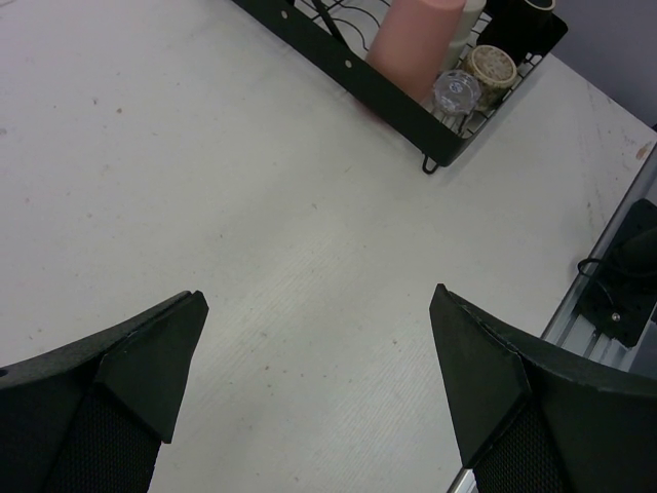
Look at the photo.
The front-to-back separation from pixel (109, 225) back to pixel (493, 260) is 68 mm.
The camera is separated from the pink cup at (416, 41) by 382 mm.
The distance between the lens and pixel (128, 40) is 460 mm.
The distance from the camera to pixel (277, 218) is 412 mm.
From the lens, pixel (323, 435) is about 345 mm away.
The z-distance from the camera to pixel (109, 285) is 356 mm.
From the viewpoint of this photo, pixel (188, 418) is 329 mm away.
